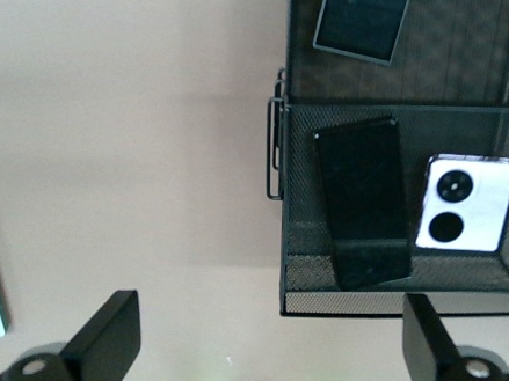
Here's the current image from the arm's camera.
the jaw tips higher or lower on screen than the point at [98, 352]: higher
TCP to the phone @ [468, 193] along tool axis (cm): 21.8
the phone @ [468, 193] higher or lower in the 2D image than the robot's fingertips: higher
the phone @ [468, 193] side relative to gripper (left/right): right
